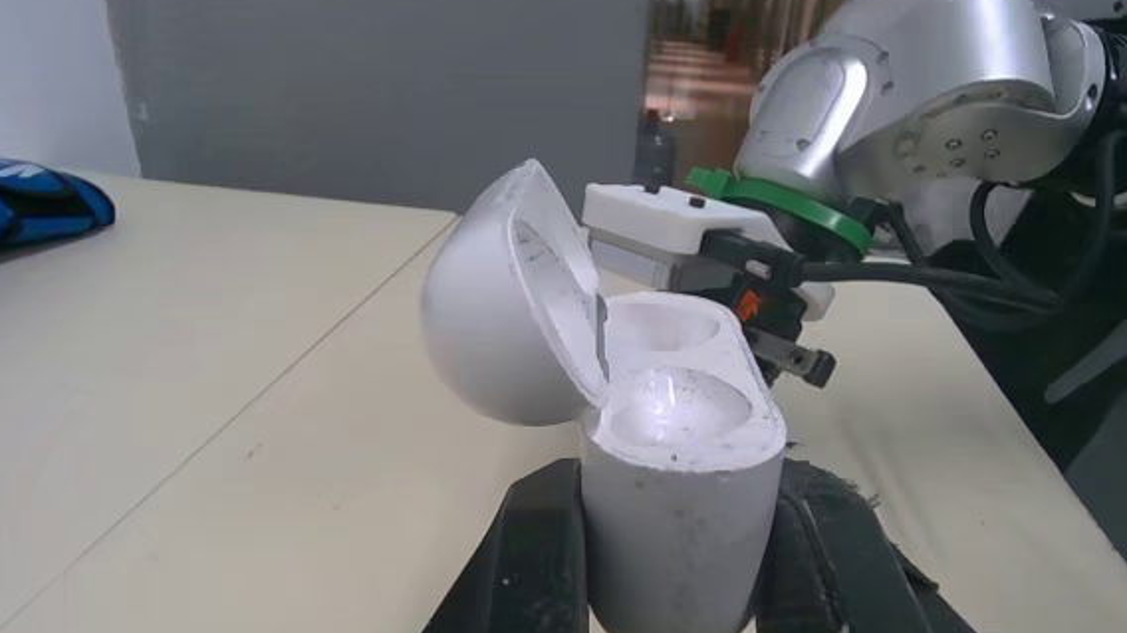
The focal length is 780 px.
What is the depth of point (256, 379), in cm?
38.9
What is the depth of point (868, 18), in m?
0.28
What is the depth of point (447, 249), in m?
0.08
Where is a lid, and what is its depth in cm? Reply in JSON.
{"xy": [512, 304], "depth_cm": 7.3}
